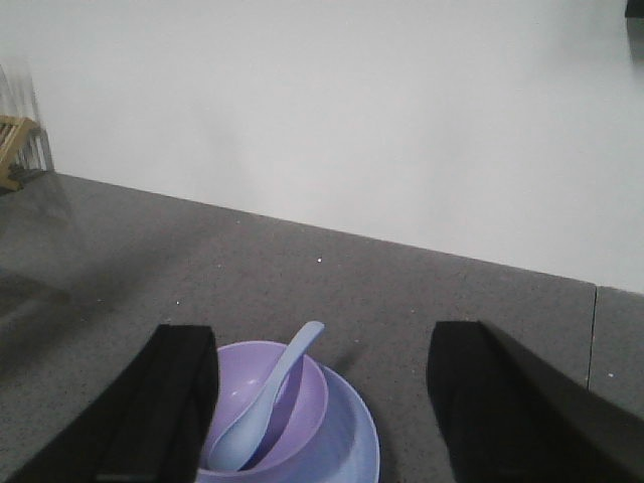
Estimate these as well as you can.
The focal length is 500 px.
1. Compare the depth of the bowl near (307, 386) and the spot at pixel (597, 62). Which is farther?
It would be the spot at pixel (597, 62).
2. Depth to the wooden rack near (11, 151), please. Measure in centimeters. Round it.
Depth: 95 cm.
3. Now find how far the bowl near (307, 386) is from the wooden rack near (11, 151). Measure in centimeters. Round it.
About 82 cm apart.
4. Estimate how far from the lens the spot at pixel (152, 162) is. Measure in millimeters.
Depth: 887 mm.
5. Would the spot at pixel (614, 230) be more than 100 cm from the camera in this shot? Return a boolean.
False
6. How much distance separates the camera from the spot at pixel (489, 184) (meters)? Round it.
Somewhere near 0.62 m.
